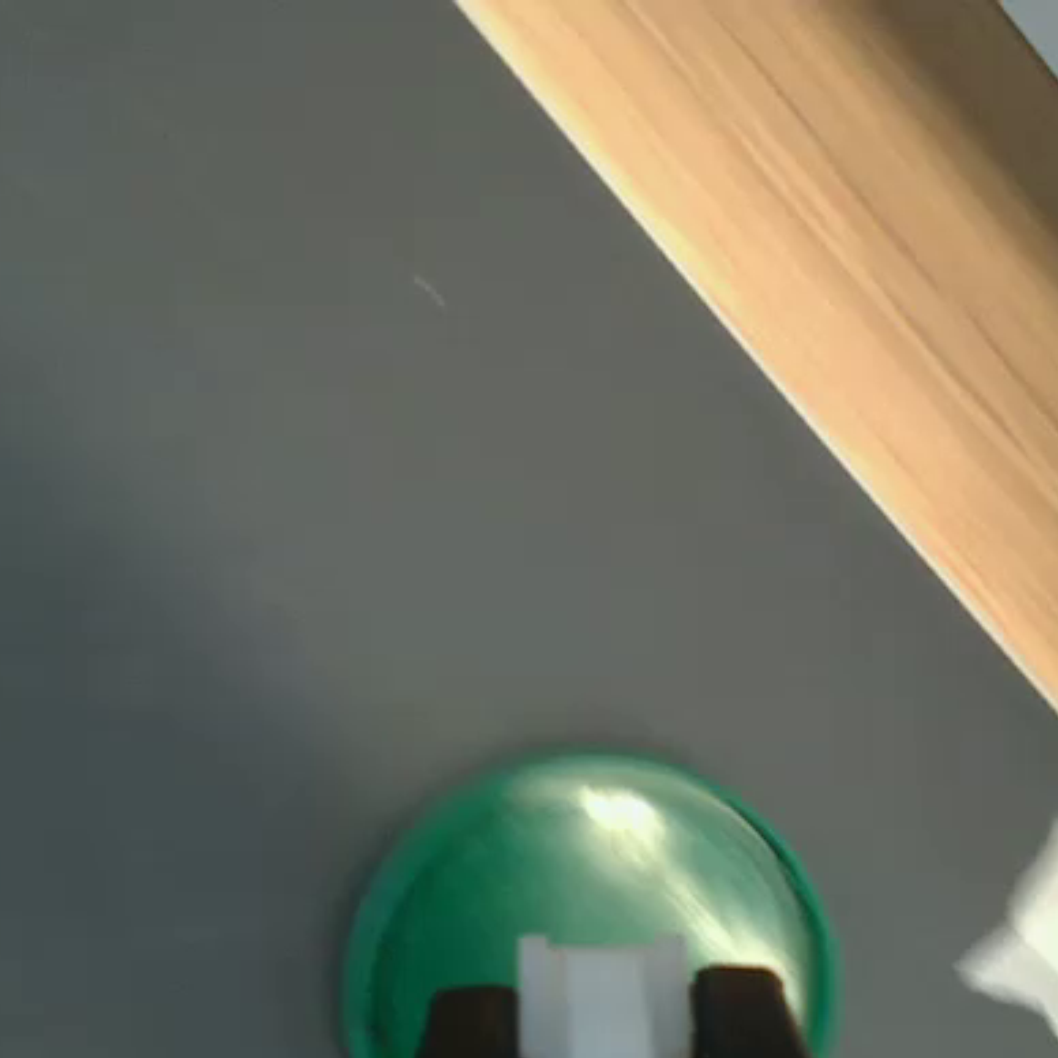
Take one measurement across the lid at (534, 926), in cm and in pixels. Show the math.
Actual span ≈ 8.4 cm
Edge pixels: (348, 962), (806, 876)
Apparent span = √((806 - 348)² + (962 - 876)²) = 466 px
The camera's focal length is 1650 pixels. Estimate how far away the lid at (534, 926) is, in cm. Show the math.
Distance = focal length × actual span / apparent span = 1650 × 8.4 / 466 = 29.7 cm
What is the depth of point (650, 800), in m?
0.299
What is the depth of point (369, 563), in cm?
29.1
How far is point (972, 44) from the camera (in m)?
0.300
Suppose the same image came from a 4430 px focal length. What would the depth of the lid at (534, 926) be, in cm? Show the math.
Distance = focal length × actual span / apparent span = 4430 × 8.4 / 466 = 79.9 cm
